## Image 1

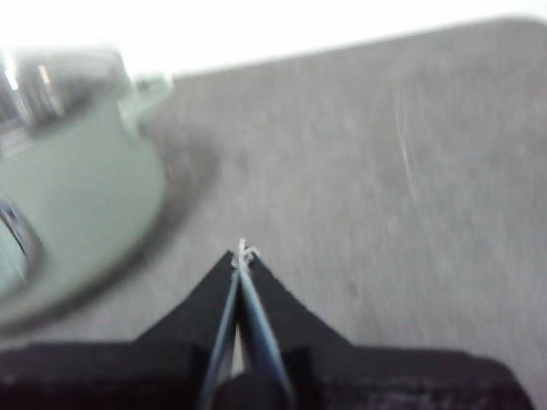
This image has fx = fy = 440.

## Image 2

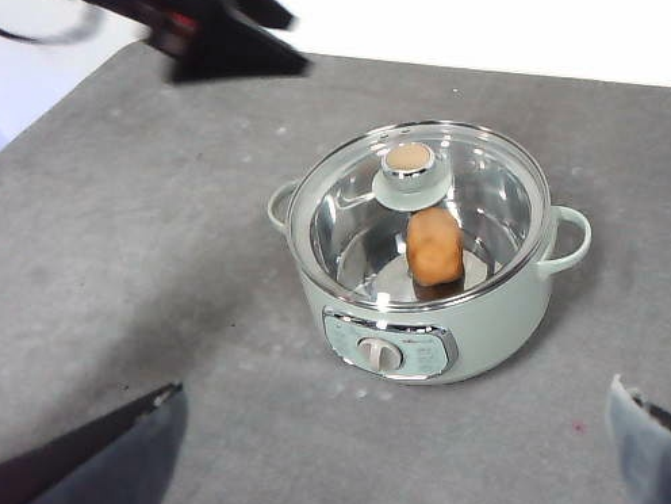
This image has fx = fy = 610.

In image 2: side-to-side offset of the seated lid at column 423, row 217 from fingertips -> About 0.013 metres right.
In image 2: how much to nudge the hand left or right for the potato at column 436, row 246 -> 0.026 metres right, more or less.
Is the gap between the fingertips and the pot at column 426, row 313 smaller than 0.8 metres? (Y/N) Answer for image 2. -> Y.
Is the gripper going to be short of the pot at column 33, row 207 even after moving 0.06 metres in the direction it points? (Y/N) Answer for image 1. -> Y.
